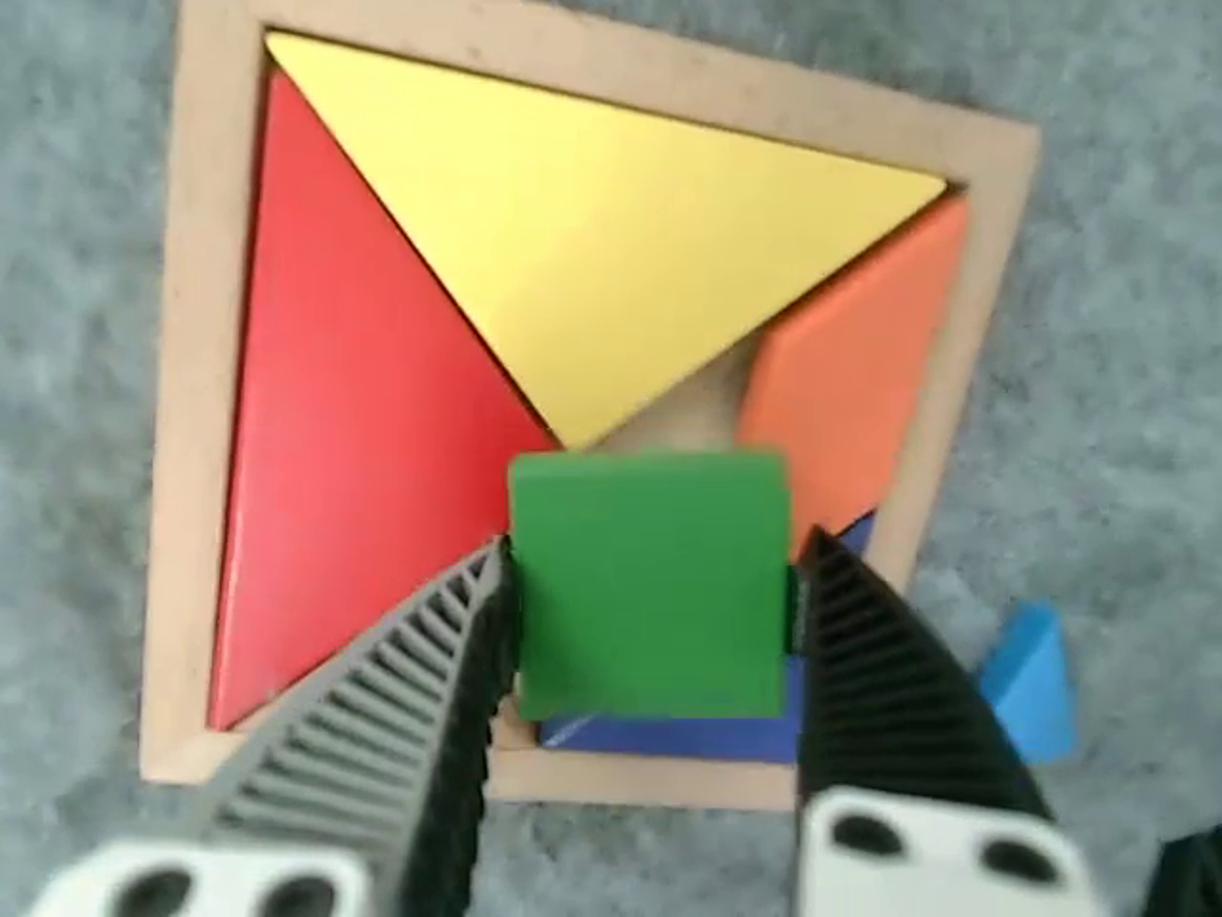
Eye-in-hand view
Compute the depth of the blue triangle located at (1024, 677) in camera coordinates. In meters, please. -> approx. 0.152 meters
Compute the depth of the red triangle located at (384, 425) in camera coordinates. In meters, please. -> approx. 0.137 meters
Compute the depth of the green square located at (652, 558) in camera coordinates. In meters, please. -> approx. 0.125 meters
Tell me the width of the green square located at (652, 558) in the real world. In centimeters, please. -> approx. 3.8 centimeters
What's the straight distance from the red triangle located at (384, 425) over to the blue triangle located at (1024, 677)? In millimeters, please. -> approx. 118 millimeters
